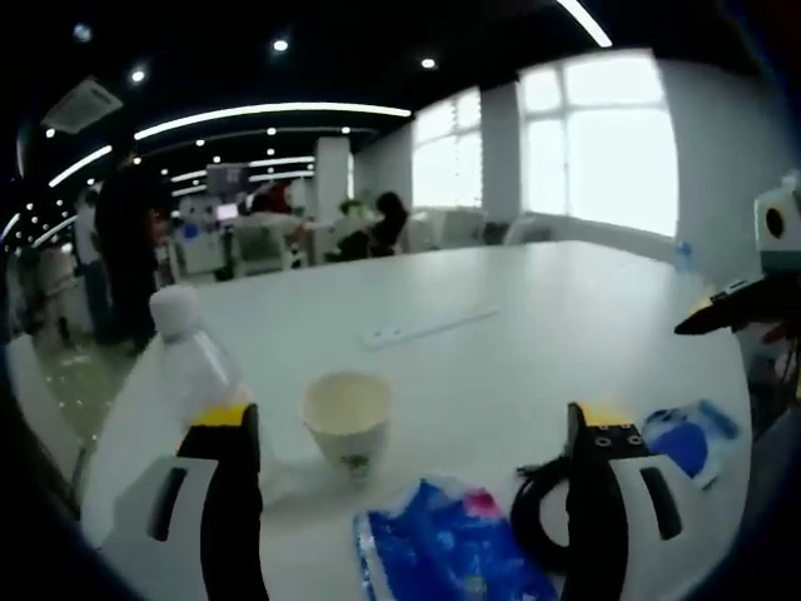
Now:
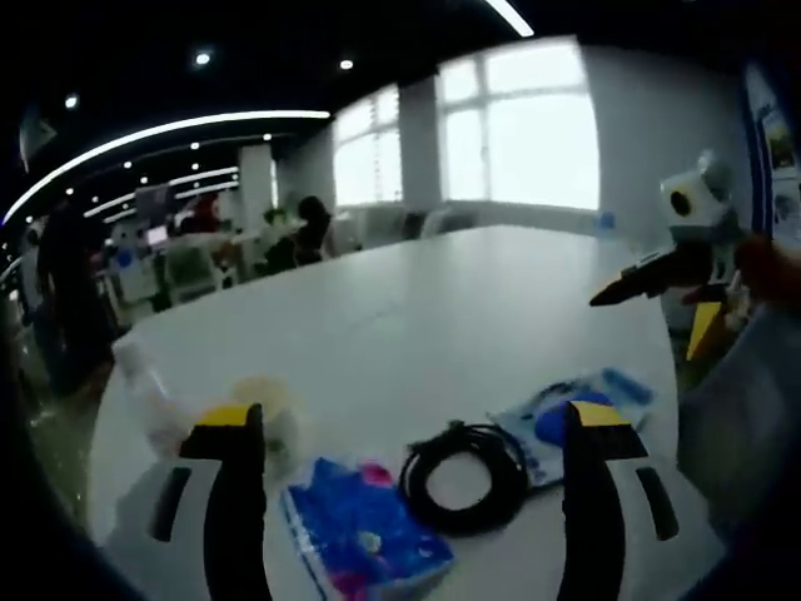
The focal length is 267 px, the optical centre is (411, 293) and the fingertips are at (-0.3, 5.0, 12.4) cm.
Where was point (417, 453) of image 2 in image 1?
[531, 479]
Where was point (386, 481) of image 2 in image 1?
[492, 512]
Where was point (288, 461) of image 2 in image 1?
[367, 477]
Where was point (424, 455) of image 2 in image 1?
[538, 481]
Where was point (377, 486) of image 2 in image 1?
[482, 518]
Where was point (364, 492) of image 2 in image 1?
[467, 525]
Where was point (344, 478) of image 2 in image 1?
[446, 508]
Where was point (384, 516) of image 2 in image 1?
[489, 554]
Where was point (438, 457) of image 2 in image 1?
[549, 484]
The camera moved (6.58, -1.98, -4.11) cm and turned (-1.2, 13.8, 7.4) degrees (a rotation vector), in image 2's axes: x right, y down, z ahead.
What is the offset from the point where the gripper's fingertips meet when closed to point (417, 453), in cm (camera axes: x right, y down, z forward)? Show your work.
In image 1: (531, 479)
Lens distortion: too large to triangulate
Estimated depth ≈ 22.0 cm
Right of the camera ≈ 0.6 cm
Down from the camera ≈ 15.2 cm
Offset = (right, down, depth) − fingertips = (0.6, 15.2, 22.0) − (-0.3, 5.0, 12.4) = (0.9, 10.2, 9.6) cm
Between the fingers? no
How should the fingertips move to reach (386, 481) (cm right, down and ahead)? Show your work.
In image 1: (492, 512)
Lens distortion: too large to triangulate
Estimated depth ≈ 19.5 cm
Right of the camera ≈ -2.3 cm
Down from the camera ≈ 16.9 cm
Offset = (right, down, depth) − fingertips = (-2.3, 16.9, 19.5) − (-0.3, 5.0, 12.4) = (-2.0, 11.9, 7.1) cm
Between the fingers? no
